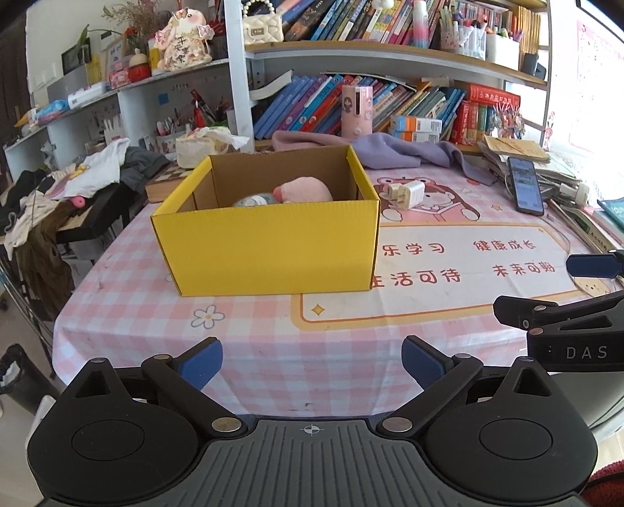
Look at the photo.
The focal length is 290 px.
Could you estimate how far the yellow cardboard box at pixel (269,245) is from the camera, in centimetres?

29.9 centimetres.

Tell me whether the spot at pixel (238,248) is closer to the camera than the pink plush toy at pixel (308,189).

Yes.

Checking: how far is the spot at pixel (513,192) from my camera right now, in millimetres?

531 millimetres.

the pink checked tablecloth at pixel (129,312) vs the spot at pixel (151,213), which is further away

The spot at pixel (151,213).

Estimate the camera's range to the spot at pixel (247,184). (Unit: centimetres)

47.2 centimetres.

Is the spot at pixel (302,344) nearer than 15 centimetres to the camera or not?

No.

